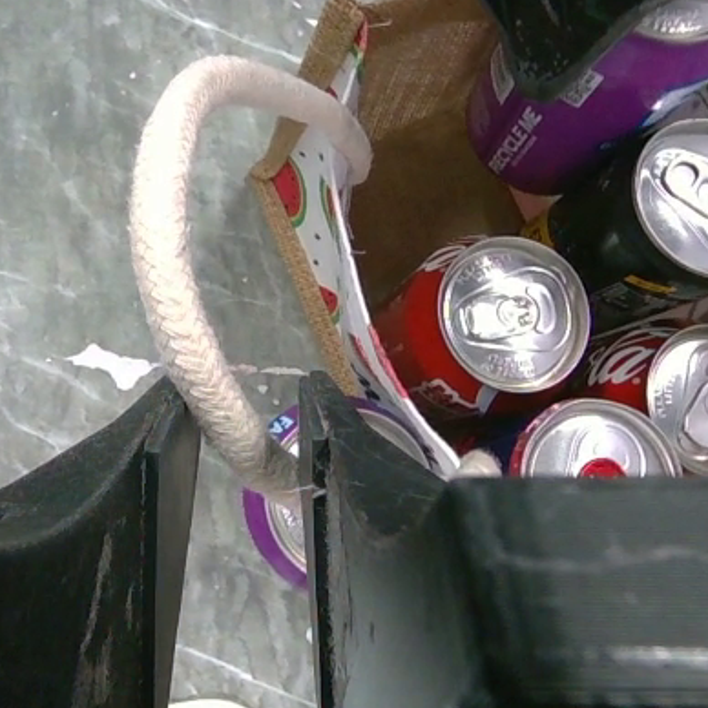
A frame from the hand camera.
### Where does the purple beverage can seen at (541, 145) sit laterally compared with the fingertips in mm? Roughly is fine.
right: 93

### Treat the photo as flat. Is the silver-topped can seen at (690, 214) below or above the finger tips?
above

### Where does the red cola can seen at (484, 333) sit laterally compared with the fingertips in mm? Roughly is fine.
right: 72

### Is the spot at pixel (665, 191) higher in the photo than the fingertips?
yes

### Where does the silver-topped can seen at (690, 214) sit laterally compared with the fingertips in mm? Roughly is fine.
right: 132

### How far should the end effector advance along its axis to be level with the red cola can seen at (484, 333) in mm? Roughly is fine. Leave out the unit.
60

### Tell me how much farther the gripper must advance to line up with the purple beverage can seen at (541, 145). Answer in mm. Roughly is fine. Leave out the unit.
114

